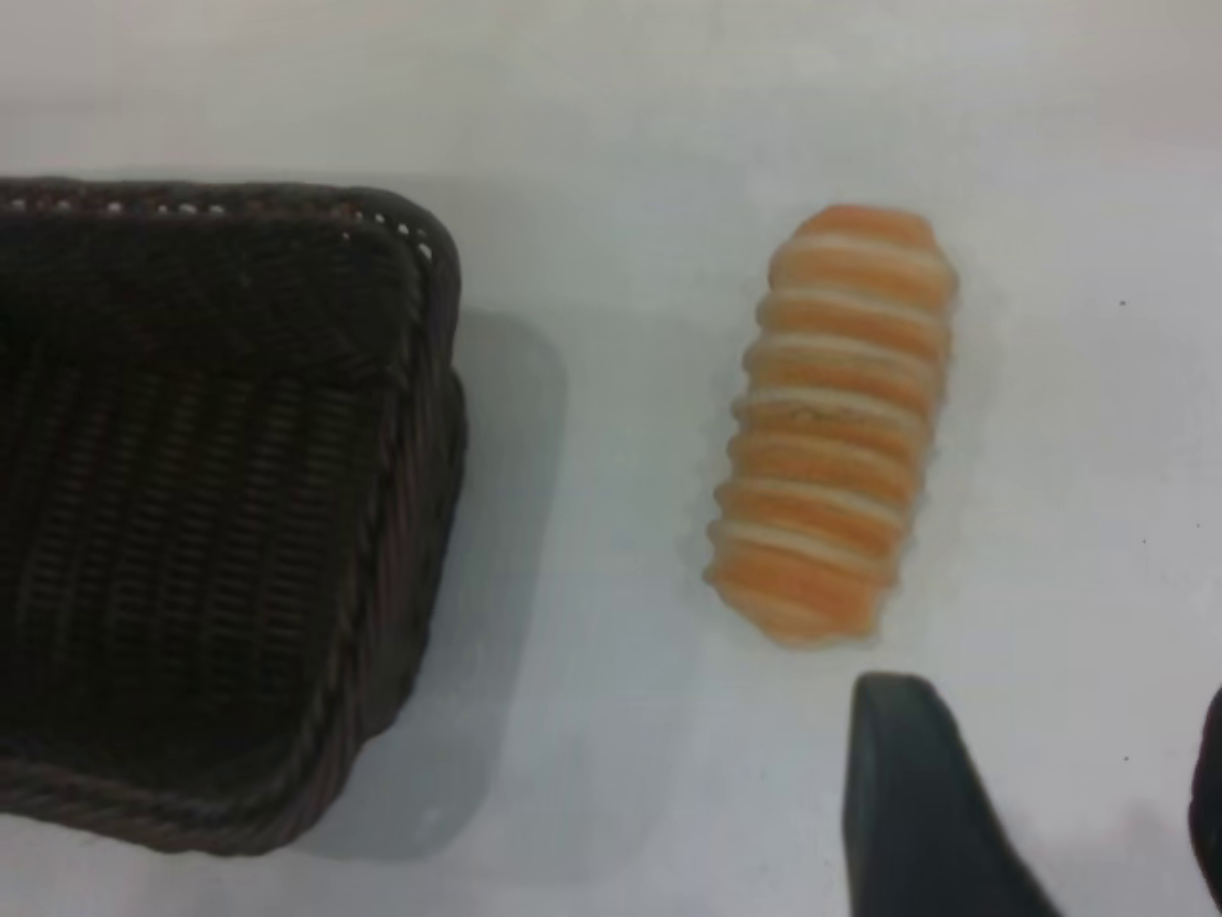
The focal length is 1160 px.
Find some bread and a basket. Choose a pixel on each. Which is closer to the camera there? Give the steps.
Bread: at (846, 362), depth ≈ 36.2 cm
Basket: at (235, 419), depth ≈ 44.5 cm
Comparison: 36.2 < 44.5
Answer: bread
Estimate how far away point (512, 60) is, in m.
0.493
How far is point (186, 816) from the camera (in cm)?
29.9
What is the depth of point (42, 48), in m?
0.576
